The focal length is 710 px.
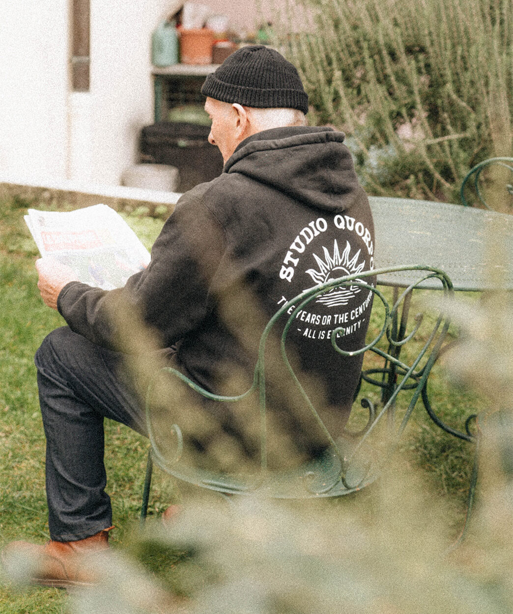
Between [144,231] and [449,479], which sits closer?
[449,479]

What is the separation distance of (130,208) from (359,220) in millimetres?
3600

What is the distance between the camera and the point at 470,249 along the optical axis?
91.2 inches

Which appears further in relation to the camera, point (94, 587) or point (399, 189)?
point (399, 189)

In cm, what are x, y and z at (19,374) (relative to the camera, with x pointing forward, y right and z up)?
(320, -107, -31)

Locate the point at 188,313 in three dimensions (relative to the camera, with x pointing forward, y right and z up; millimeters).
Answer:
(1506, -143, -14)

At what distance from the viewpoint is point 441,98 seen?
4551mm

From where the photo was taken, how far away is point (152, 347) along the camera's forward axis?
105cm

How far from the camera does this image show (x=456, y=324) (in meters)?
0.60

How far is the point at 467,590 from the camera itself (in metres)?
0.40

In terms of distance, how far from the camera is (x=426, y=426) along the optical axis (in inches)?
115

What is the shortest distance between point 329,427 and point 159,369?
44 cm

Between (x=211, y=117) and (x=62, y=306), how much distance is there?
0.60 m

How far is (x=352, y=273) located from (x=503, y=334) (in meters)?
1.03

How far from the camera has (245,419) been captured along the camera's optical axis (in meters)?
1.55

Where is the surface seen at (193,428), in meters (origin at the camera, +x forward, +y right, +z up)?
(1.67, -0.15, -0.29)

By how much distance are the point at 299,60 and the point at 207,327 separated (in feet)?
11.9

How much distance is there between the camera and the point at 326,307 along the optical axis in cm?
153

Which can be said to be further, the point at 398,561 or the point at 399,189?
the point at 399,189

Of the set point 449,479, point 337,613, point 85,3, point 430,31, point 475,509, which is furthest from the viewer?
point 85,3

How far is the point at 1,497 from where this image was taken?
2408 millimetres

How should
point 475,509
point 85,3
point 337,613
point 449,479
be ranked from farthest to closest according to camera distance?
point 85,3 → point 449,479 → point 475,509 → point 337,613

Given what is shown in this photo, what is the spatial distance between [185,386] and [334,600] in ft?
4.05
